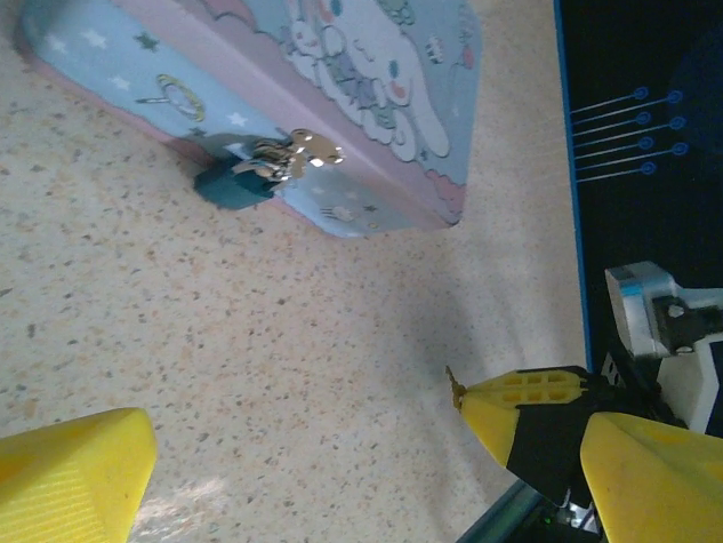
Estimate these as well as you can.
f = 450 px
camera depth of the picture-lidded tin at pixel column 372, row 77: 16.9 cm
camera range to the spot at column 179, row 185: 18.6 cm
far object the spot at column 27, row 469 vs the spot at column 106, row 380: the spot at column 106, row 380
the picture-lidded tin at pixel column 372, row 77 → the tiny padlock at pixel column 239, row 183 length: 6.6 cm
estimated 3D distance, the spot at column 570, row 110 to the spot at column 189, row 172: 69.5 cm
sensor-to-tiny padlock at pixel column 239, row 183 distance: 17.7 cm
the spot at column 81, row 239 compared to the spot at column 570, row 110, nearer: the spot at column 81, row 239
measured depth of the spot at column 424, row 53: 19.8 cm
